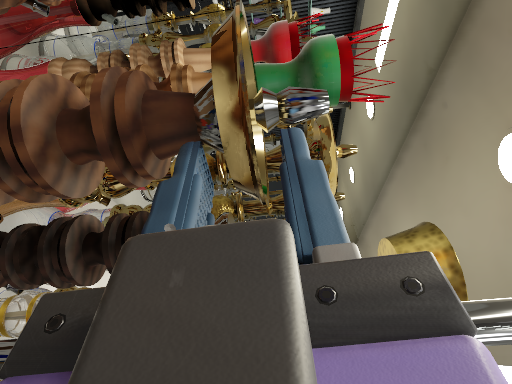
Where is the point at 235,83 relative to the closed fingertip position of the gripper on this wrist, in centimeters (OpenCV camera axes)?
(-0.4, -3.2, -1.6)

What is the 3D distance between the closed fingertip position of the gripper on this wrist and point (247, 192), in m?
0.030

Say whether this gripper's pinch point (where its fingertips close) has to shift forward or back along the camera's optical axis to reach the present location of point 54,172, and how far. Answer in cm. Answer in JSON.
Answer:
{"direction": "forward", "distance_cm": 2.9}

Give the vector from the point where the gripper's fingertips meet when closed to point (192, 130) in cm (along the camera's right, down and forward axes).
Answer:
(-3.2, -2.0, 2.9)

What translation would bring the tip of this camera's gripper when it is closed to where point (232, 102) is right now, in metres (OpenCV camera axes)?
(-0.005, -0.024, -0.013)

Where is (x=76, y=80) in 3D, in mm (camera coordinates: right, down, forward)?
(-202, -125, 356)

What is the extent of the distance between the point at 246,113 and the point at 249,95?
0.362 feet

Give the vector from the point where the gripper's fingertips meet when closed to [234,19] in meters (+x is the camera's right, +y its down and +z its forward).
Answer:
(-0.005, -0.064, -0.010)

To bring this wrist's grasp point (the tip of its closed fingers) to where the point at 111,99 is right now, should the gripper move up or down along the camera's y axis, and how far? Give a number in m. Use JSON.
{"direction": "up", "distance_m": 0.035}

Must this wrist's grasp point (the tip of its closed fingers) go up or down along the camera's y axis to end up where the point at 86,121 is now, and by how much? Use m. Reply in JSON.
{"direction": "up", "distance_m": 0.025}

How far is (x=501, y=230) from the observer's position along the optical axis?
590mm

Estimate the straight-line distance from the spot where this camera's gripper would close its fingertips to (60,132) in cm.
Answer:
11.7

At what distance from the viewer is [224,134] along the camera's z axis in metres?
0.154

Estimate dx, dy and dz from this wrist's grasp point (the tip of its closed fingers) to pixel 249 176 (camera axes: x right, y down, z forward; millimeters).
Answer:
(2, 8, 4)

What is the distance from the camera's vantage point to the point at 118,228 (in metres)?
0.314

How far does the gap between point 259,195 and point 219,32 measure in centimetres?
8.5

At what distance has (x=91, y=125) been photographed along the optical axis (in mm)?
179

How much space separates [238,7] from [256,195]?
0.307 feet

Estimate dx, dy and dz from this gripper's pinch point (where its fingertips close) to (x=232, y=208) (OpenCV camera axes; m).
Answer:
(-0.043, 0.051, 0.502)

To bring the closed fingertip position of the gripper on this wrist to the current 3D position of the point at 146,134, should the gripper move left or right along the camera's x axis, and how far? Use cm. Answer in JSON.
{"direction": "left", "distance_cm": 5.7}
